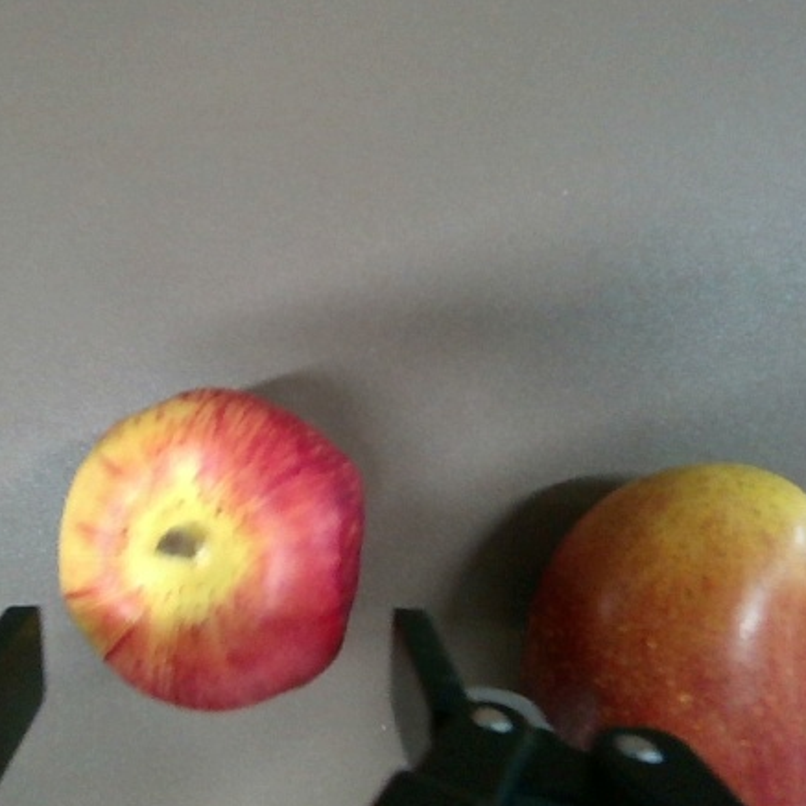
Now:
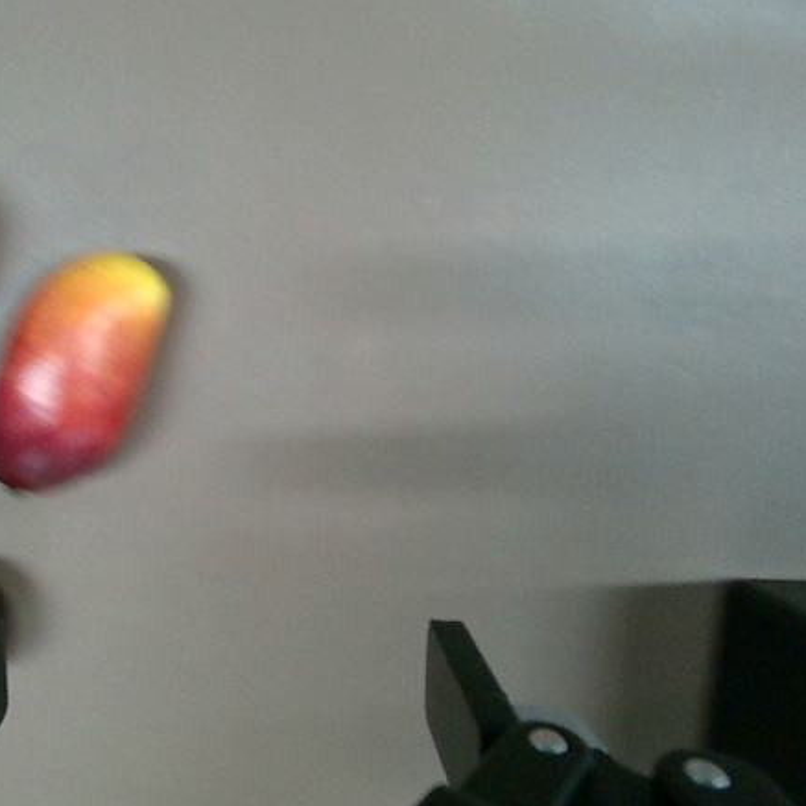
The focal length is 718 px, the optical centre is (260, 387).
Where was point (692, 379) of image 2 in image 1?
out of view
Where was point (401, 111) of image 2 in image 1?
out of view
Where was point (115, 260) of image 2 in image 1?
[711, 476]
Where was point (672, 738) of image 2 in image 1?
out of view
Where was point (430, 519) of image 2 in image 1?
out of view
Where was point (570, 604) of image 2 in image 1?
out of view
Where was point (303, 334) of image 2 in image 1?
out of view
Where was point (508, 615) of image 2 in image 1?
out of view
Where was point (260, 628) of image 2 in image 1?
out of view
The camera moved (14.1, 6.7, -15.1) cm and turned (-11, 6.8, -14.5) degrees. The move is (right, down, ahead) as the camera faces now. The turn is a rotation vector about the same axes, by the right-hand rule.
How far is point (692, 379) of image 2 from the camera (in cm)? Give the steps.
Same point in image 1: out of view, so can't triangulate
Estimated depth ~ 36.2 cm
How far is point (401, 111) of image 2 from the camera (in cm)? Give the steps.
Same point in image 1: out of view, so can't triangulate
Estimated depth ~ 34.4 cm
